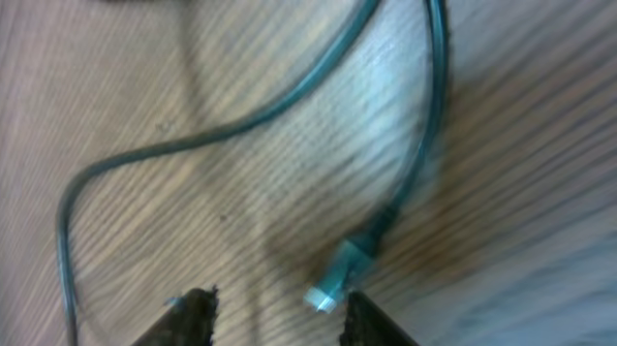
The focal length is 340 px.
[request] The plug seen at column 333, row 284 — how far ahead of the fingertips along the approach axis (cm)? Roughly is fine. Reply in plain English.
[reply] 2 cm forward.
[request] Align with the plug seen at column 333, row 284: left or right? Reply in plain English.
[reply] Right!
